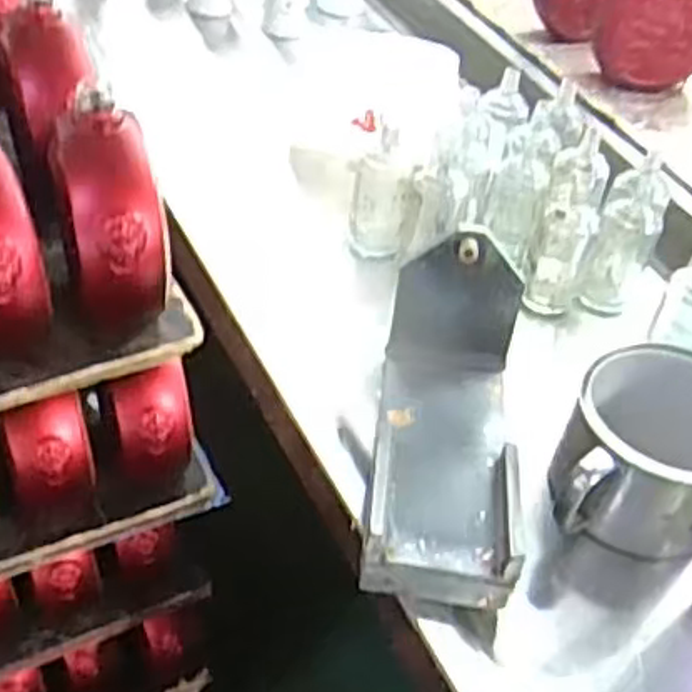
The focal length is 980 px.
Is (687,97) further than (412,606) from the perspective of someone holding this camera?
Yes

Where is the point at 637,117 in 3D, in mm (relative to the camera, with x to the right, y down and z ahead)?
(335, -261, 1173)

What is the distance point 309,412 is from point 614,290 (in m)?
0.321

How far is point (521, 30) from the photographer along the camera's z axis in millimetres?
1360

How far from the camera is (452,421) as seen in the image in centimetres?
78.0

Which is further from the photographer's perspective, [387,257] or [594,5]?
[594,5]

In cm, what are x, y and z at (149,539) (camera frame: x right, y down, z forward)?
(-17.5, 17.2, 84.9)

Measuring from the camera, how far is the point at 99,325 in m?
0.626

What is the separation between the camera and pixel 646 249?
2.981 ft

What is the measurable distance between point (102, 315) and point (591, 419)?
0.344m

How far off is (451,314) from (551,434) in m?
0.125

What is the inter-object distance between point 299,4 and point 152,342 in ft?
2.746

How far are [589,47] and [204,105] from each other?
0.475 meters

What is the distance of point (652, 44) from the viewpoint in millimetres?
1172

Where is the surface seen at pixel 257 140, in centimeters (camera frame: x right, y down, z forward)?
(-10.2, -23.4, 114.3)

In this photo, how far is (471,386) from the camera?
31.94 inches

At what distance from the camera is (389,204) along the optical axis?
36.15 inches

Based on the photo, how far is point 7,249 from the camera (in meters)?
0.559

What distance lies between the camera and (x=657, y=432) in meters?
0.770

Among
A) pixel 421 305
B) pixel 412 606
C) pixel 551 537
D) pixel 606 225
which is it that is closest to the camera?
pixel 412 606

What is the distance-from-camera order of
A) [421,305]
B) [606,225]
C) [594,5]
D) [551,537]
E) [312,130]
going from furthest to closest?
[594,5] > [312,130] > [606,225] > [421,305] > [551,537]

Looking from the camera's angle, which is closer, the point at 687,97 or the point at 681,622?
the point at 681,622

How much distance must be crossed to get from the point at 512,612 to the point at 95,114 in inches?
16.86
